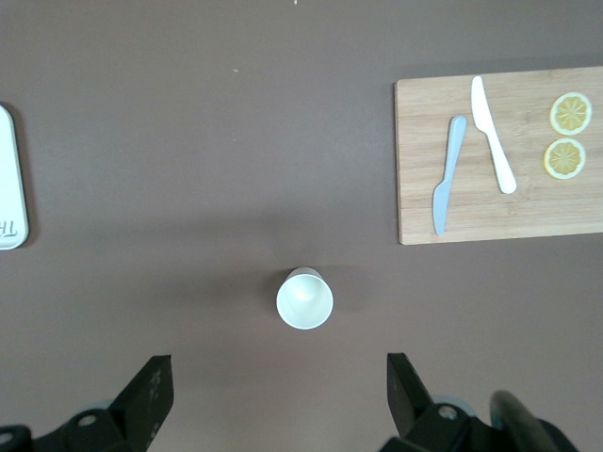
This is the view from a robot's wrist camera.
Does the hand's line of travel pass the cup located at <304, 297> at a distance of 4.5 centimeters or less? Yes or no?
no
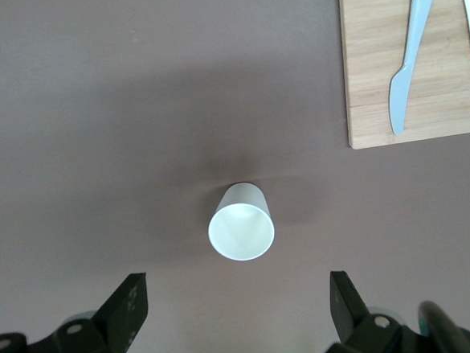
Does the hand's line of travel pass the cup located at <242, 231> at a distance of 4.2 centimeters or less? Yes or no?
no
